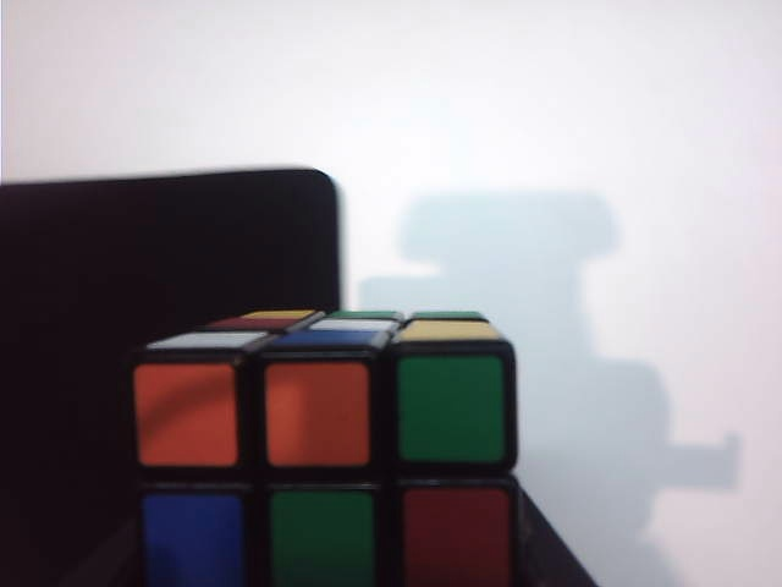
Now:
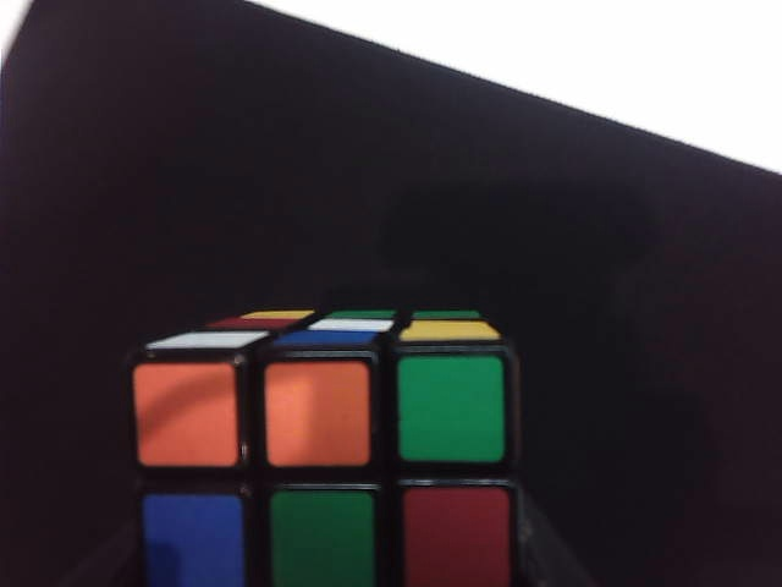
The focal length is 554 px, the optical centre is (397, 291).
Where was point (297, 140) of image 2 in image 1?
out of view
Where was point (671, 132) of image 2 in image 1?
[115, 176]
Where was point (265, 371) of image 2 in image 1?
moved
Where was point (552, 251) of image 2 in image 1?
[63, 282]
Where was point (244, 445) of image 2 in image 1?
moved
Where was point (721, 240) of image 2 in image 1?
[159, 233]
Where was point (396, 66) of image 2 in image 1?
out of view
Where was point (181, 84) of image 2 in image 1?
out of view
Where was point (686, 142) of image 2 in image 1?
[123, 180]
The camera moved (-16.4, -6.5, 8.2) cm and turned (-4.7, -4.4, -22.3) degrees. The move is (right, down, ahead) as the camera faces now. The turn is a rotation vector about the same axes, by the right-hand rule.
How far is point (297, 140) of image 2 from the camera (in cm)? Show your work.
In image 1: out of view, so can't triangulate
Depth ≈ 19.7 cm
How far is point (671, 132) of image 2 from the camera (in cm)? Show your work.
In image 1: (115, 176)
Lens distortion: small
Without the rotation = (115, 176) rotated by (4.7, 4.4, 22.3) degrees = (231, 42)
Parallax in x = 231 − 671 = -440 px
Pixels from centre = 231 − 397 = -166 px
Depth = (focal length × move right − pixels from centre × move ahead) / parallax = (554 × (-16.4) − (-166) × 8.2) / (-440) = (-9085.6 − (-1361.2)) / (-440) = -7724.4 / (-440) = 17.6 cm
